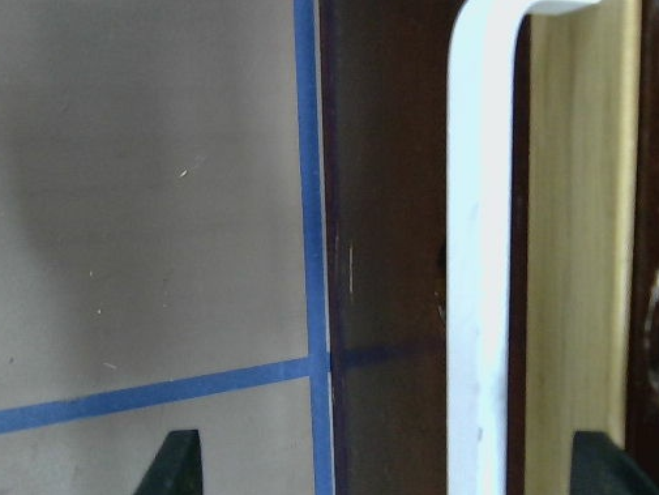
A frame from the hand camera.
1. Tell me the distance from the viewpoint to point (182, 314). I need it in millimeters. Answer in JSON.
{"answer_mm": 274}
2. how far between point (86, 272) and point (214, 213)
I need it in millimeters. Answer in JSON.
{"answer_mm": 59}
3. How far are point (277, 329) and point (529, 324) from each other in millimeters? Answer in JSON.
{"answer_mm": 155}
